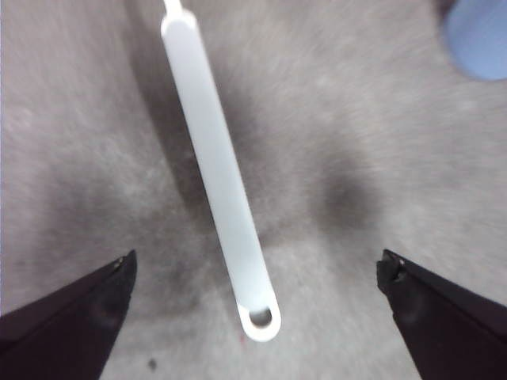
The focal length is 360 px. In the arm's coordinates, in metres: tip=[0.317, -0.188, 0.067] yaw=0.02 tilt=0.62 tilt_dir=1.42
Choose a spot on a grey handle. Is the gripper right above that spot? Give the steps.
Grey handle: pixel (216, 163)
Going straight down, the gripper lands at: (249, 268)
Error right in the image ≈ -0.017 m
Error up in the image ≈ 0.051 m
Image right, in the arm's axes = (cos(yaw), sin(yaw)) = (cos(0.02), sin(0.02)) = (1.000, 0.020)
Image up, in the arm's axes = (-sin(yaw), cos(yaw)) = (-0.020, 1.000)
Move = error right × image right + error up × image up = -0.017 × (1.000, 0.020) + 0.051 × (-0.020, 1.000) = (-0.018, 0.051) m
Target = tip + move = (0.317, -0.188) + (-0.018, 0.051) = (0.299, -0.137) m
Distance to move = √((-0.018)² + 0.051²) = 0.054 m
Lined up (within 0.02 m)? 0.054 ≥ 0.02, so no
